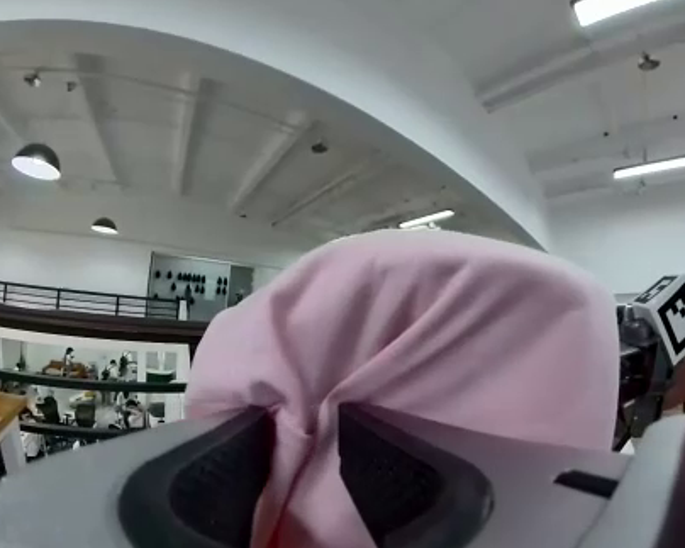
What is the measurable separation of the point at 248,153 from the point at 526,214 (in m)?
4.669

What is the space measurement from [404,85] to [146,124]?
4.029 metres

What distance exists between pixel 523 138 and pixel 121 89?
5781 mm

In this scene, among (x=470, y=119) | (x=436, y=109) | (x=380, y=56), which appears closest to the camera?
(x=380, y=56)

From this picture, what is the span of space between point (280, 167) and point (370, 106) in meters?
3.758

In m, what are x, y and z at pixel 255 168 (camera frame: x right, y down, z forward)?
(-1.698, -2.135, 4.724)

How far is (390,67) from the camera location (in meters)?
1.630

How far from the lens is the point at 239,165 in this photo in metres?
4.744

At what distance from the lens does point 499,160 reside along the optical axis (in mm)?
2785

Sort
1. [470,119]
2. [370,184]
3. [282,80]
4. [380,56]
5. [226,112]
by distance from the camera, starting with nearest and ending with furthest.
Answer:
[282,80]
[380,56]
[470,119]
[226,112]
[370,184]

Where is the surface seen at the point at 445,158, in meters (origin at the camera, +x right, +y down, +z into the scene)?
(0.799, -0.877, 1.853)

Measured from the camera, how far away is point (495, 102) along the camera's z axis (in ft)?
8.524

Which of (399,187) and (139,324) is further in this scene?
(399,187)

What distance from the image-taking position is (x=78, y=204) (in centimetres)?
405.3

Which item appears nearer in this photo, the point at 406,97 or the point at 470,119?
the point at 406,97

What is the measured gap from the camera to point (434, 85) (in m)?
2.021

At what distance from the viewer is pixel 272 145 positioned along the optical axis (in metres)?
4.086

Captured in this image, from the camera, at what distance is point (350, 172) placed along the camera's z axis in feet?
15.611

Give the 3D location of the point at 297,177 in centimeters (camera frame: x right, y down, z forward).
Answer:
(-90.3, -204.0, 512.9)

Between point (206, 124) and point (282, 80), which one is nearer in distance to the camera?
point (282, 80)

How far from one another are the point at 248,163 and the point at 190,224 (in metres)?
2.489

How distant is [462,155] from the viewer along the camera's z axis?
2.071 metres

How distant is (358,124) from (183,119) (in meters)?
3.391
